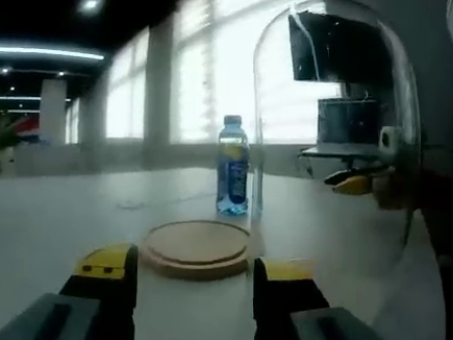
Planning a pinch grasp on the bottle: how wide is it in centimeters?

About 6.4cm

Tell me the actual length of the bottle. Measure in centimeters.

About 21.3cm

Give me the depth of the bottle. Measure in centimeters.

About 45.2cm

